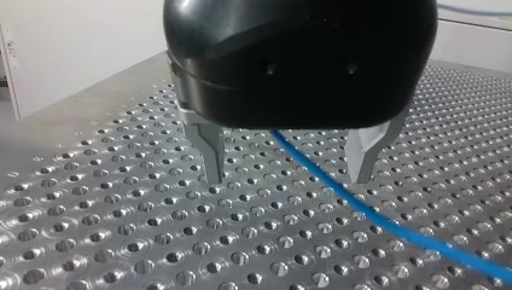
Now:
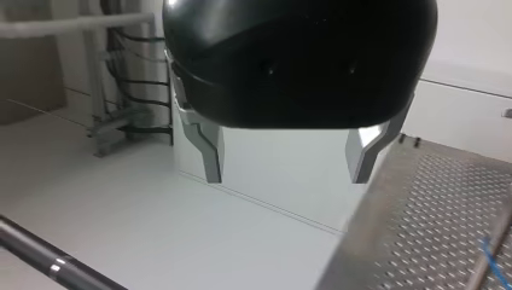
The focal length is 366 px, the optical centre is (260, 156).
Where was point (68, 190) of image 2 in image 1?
out of view
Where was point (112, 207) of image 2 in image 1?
out of view
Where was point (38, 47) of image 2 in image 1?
out of view
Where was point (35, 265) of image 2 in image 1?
out of view
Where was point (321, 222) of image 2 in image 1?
hidden
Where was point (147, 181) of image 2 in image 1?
out of view
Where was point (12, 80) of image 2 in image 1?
out of view
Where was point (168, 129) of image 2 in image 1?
[6, 82]
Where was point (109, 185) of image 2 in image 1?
out of view
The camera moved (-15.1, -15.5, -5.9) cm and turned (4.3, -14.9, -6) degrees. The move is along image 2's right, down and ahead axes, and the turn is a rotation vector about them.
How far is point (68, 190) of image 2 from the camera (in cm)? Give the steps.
In image 1: out of view, so can't triangulate
Depth ≈ 164.9 cm
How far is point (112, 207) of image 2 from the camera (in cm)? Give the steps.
In image 1: out of view, so can't triangulate
Depth ≈ 156.6 cm
